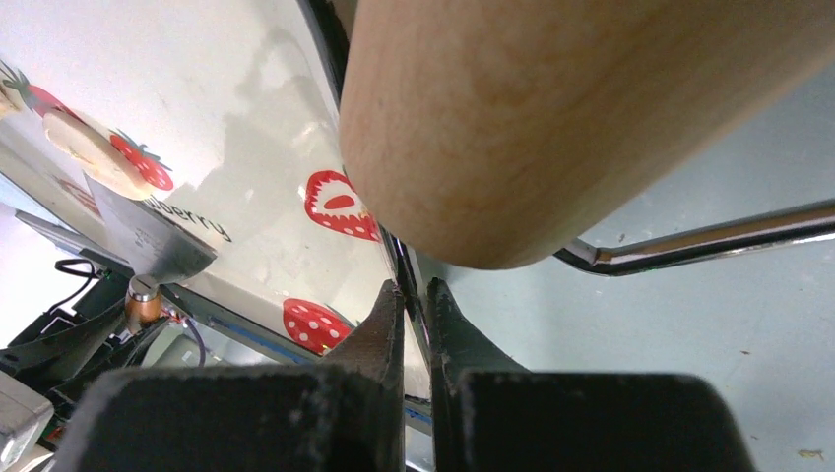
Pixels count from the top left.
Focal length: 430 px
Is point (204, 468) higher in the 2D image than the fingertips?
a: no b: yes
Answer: a: no
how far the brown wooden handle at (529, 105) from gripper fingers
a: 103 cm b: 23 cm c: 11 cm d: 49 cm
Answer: c: 11 cm
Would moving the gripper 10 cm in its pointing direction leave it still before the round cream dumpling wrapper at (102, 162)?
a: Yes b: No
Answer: b: No
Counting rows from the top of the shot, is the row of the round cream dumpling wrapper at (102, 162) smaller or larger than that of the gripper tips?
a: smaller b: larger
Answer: a: smaller
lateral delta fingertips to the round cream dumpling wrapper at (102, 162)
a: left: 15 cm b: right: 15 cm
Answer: a: left: 15 cm
